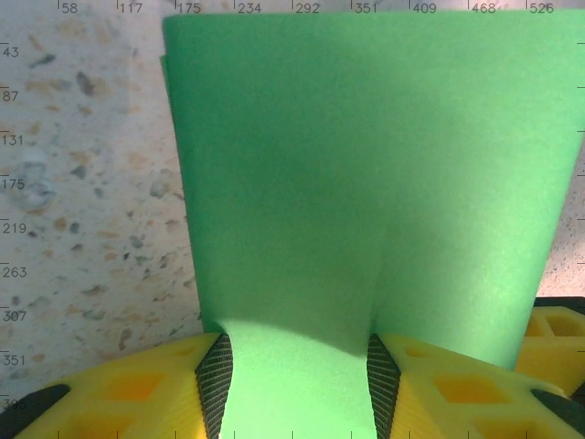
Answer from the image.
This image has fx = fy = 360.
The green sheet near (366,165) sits fifty-one millimetres from the gripper's fingertips.
